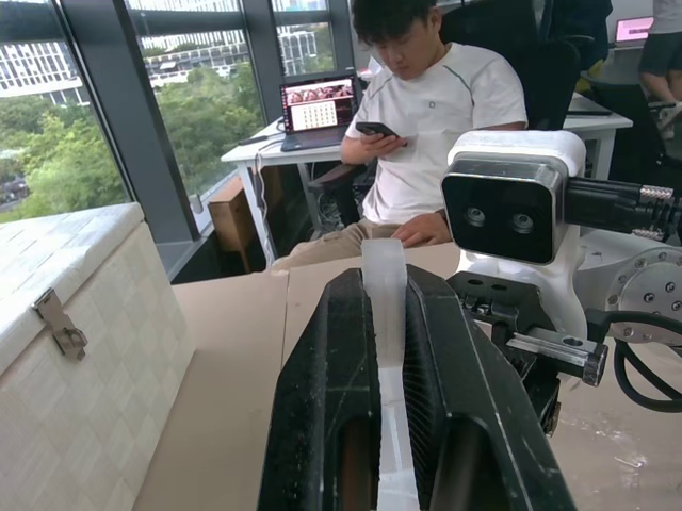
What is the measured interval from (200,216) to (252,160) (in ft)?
0.858

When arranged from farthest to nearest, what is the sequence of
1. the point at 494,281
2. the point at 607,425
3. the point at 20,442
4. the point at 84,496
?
1. the point at 607,425
2. the point at 84,496
3. the point at 20,442
4. the point at 494,281

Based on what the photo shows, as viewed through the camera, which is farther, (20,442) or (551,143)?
(20,442)

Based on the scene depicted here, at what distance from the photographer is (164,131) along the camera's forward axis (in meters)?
1.207

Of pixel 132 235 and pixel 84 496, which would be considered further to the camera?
pixel 132 235

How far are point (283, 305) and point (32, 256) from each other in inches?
11.18

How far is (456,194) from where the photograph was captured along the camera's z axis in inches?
6.02

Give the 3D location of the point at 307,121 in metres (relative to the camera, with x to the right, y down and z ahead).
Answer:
(-0.108, -0.448, 1.397)

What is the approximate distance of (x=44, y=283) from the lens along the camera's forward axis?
27.6cm

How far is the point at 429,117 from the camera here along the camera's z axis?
101.2 centimetres

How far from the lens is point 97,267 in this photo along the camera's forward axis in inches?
12.84

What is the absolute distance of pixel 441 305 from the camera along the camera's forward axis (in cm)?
7.7

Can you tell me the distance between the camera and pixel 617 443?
1.032 ft

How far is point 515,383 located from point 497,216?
0.098 metres

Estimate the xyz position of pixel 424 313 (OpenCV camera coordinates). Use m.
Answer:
(0.015, 0.010, 0.074)

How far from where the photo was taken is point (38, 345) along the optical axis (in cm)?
25.0

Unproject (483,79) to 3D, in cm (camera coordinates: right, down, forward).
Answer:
(33.0, -40.9, 96.0)

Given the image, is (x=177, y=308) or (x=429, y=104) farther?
(x=429, y=104)

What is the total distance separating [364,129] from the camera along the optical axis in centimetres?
96.8

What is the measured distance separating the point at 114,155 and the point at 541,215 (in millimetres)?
1254

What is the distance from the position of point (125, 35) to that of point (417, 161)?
79.3 cm

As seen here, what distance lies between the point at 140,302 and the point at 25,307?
0.409ft

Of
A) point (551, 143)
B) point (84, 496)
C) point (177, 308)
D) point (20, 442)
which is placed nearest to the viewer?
point (551, 143)
